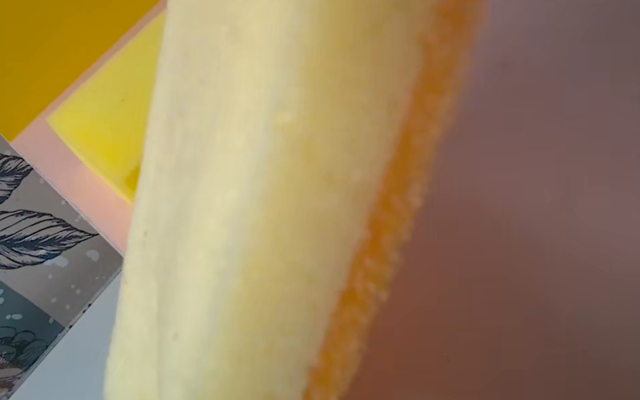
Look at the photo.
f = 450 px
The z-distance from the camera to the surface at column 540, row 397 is 9.9 centimetres.
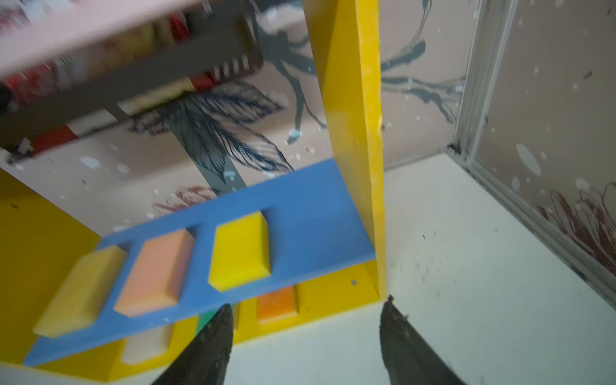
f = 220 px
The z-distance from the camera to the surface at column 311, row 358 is 32.8 centimetres.
